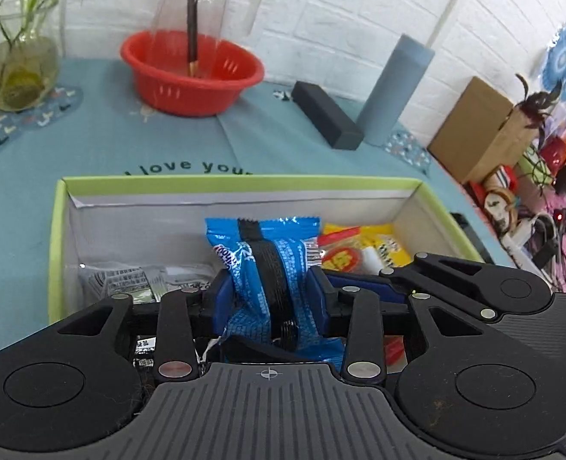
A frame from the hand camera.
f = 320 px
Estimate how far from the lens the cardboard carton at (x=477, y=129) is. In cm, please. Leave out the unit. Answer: 67.3
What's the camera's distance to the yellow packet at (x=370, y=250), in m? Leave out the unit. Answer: 0.225
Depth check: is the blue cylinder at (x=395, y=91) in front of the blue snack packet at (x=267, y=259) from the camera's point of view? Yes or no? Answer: No.
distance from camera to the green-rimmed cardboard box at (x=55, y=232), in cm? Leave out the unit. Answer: 11.6
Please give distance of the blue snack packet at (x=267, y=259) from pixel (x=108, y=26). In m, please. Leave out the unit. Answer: 0.439
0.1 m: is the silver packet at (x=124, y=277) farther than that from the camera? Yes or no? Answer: Yes.
